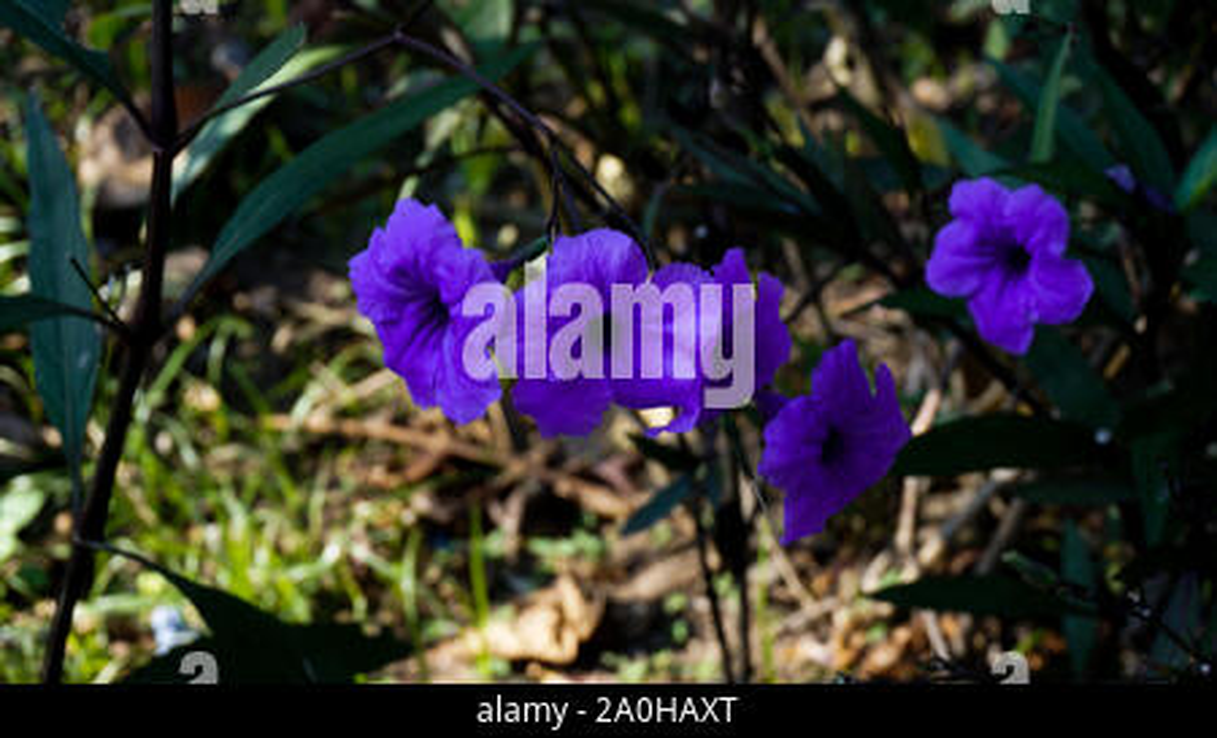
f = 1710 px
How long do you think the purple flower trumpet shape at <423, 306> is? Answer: 4.1 centimeters
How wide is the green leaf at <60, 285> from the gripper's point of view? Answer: 1.4 centimeters
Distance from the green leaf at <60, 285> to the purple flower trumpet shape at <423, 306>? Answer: 12.2 centimeters
